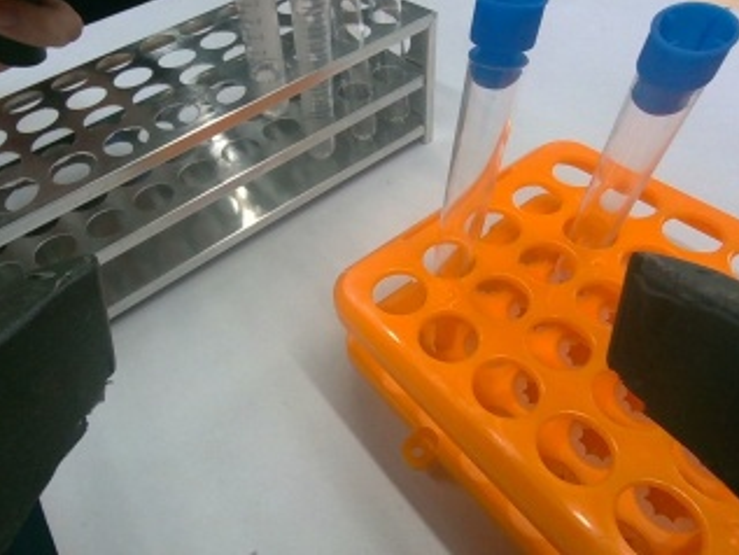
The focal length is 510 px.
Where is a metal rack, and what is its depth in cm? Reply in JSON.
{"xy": [129, 164], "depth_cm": 19.3}
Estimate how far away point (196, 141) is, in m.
0.20
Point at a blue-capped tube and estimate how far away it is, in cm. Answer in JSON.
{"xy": [695, 29], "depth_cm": 10.5}
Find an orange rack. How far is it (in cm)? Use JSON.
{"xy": [479, 334], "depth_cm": 15.2}
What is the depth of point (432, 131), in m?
0.30
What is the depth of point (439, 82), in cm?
33.2
